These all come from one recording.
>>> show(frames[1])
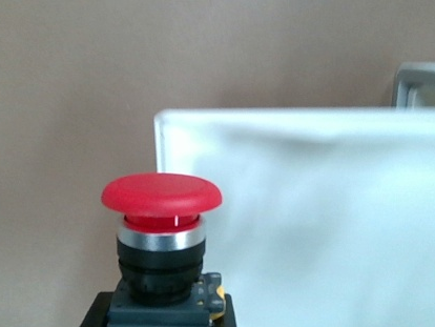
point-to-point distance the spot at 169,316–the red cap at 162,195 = 3.9 cm
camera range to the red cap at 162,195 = 12.7 cm
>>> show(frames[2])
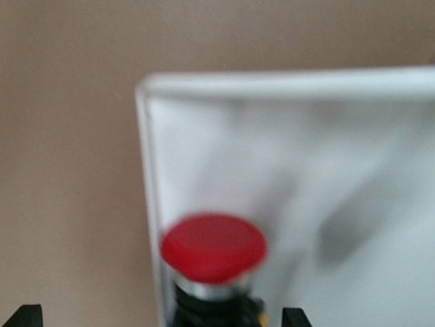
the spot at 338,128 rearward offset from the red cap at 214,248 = 4.8 cm
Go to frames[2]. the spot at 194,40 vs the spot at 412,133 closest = the spot at 412,133
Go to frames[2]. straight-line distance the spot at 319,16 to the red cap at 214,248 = 17.8 cm
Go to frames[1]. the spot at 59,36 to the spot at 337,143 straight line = 24.5 cm
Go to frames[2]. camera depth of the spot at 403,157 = 23.2 cm
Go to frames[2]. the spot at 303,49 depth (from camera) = 28.0 cm
